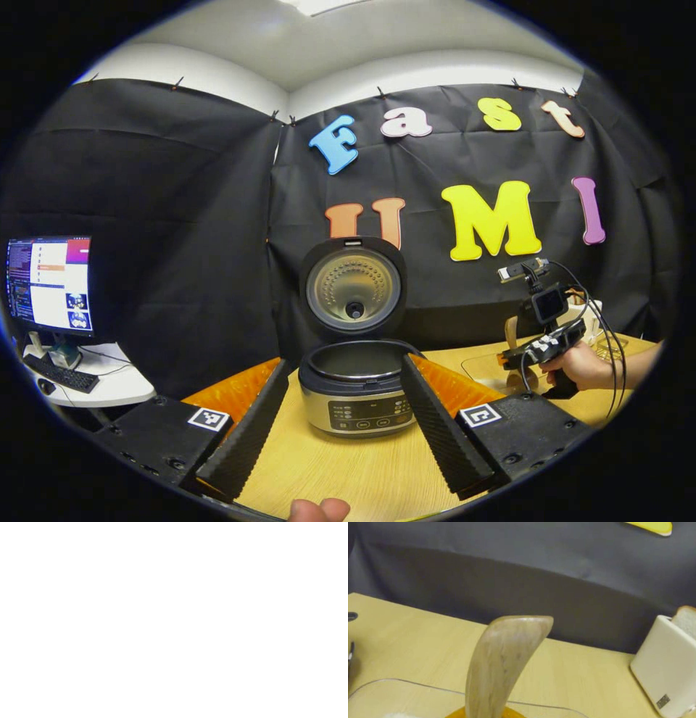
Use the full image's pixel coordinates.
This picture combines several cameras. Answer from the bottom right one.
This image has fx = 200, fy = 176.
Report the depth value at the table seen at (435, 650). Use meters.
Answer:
That's 0.354 m.
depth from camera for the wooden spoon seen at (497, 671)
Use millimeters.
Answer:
Approximately 83 mm.
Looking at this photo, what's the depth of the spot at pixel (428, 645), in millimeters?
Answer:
It's about 361 mm away.
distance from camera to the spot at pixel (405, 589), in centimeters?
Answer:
Maybe 54.4 cm.
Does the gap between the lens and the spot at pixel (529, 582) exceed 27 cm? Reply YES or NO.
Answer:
YES
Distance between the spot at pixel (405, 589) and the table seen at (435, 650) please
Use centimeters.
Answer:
Somewhere around 32.1 cm.
